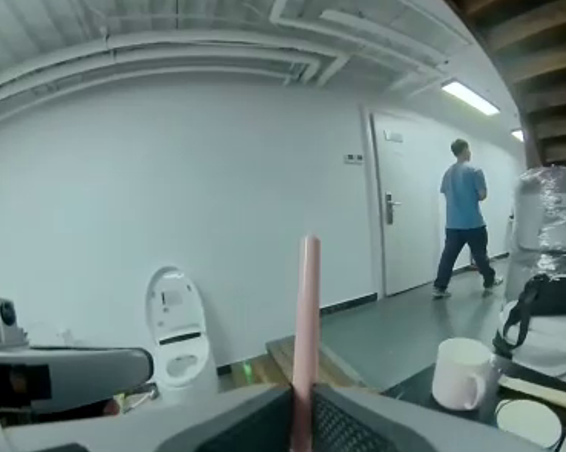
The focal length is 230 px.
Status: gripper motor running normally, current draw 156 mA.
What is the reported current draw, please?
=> 156 mA
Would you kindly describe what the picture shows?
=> A gripper holds a pink stick-like object in a white-walled room, with a toilet by the wall, a white mug on the right and a person walking past a door.
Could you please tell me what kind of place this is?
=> An indoor room or hallway with white walls
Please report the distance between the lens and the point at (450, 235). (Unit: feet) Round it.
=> approximately 7 feet
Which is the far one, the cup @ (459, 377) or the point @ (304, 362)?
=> the cup
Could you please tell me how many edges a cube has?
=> 12 edges
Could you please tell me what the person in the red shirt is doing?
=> The shirt is blue; they're walking.
